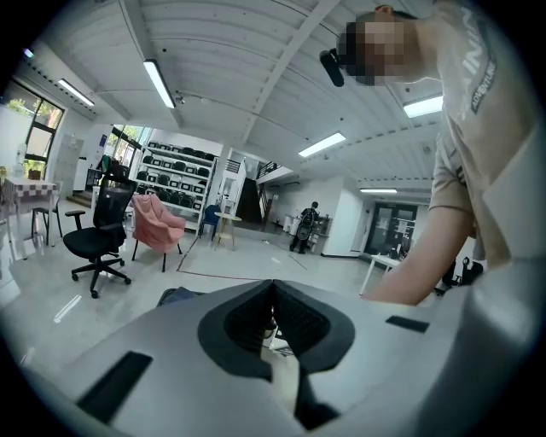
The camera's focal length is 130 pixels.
Comparing how far the spot at (177, 136) and the spot at (328, 148) are from the camera, the nearer is the spot at (328, 148).
Measured point to point, the spot at (329, 193) and the spot at (177, 136) are 7.23 m apart.
A string stretched from the spot at (312, 247) to the spot at (198, 147) would measure 6.54 m.
From where the picture was taken, the spot at (329, 193) is about 4.31 m away.
As for the spot at (206, 229) and the spot at (312, 247), the farther away is the spot at (312, 247).
As for the spot at (350, 202) and the spot at (198, 147), the farther away is the spot at (198, 147).
Taking depth into account, the spot at (328, 148) and the spot at (206, 229) are 3.89 m apart.
